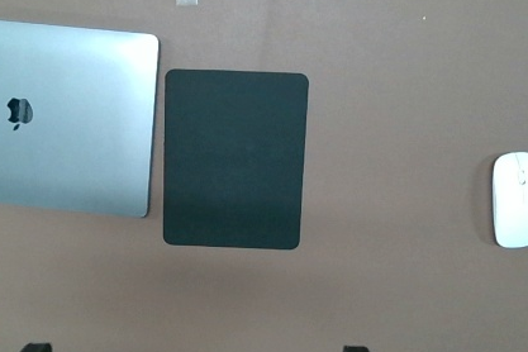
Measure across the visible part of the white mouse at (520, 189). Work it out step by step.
Physical size: about 11.0 cm
Edges: (520, 152), (520, 247)
Size in pixels = 247 - 152 = 95 px
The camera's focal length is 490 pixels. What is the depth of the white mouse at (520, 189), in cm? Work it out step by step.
Depth = focal length * physical size / size in pixels = 490 * 11.0 / 95 = 56.7 cm
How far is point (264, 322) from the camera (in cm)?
60.2
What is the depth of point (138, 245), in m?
0.591
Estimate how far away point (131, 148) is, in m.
0.563
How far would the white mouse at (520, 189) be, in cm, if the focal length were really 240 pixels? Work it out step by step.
Depth = focal length * physical size / size in pixels = 240 * 11.0 / 95 = 27.8 cm
